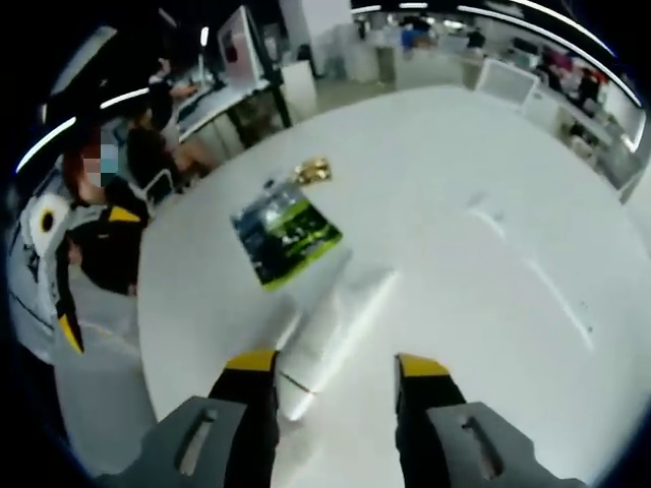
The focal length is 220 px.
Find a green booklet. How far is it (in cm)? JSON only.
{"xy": [286, 233], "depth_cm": 28.3}
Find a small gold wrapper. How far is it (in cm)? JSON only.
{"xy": [313, 168], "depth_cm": 35.3}
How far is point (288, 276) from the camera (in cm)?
25.1
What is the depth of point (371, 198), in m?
0.294
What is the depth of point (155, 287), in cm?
28.8
